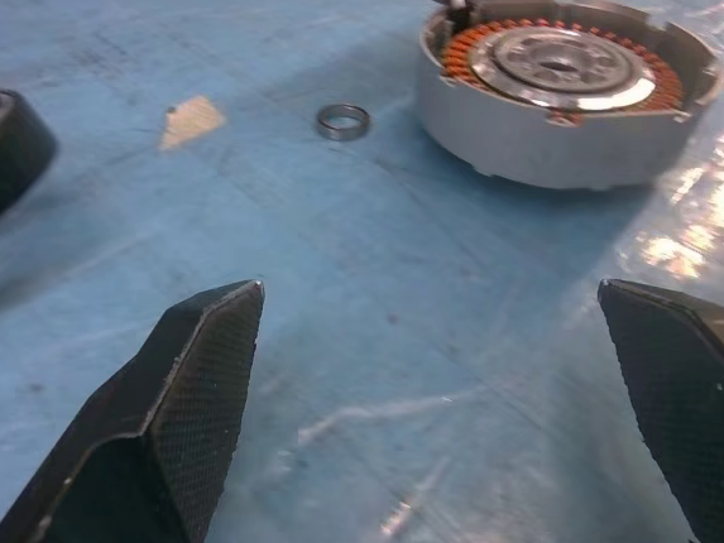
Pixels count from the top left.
Question: Give the depth of the motor housing seen at 559,82 relative to the camera.
a) 9.9 inches b) 16.5 inches c) 5.9 inches d) 3.6 inches
Answer: c)

Question: Find the distance between pixel 675,320 and the camera.
a) 3.0 inches b) 0.8 inches c) 0.4 inches d) 1.5 inches
Answer: a)

Question: Which one is less deep in the scene, pixel 144,124 or pixel 637,71?
a) pixel 144,124 b) pixel 637,71
Answer: b)

Question: What's the camera depth reading for pixel 100,119?
a) 14.5 inches b) 7.5 inches
Answer: b)

Question: how far away is pixel 422,187 from the camera in this shot
a) 4.1 inches b) 6.3 inches
Answer: b)

Question: Let me know the depth of pixel 720,514.
a) 4.0 inches b) 1.6 inches c) 1.0 inches d) 2.6 inches
Answer: d)

